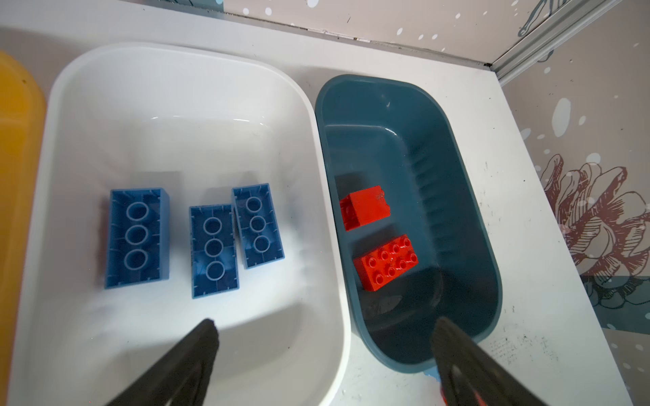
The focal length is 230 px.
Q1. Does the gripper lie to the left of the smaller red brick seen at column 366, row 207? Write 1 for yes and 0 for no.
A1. 1

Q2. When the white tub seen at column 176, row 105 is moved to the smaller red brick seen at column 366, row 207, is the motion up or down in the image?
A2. Down.

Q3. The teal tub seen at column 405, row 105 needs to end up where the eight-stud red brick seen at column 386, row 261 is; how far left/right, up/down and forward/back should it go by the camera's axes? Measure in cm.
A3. Left: 3.3 centimeters / down: 16.3 centimeters / back: 3.9 centimeters.

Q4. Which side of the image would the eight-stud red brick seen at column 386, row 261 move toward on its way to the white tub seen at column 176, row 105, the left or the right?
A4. Left.

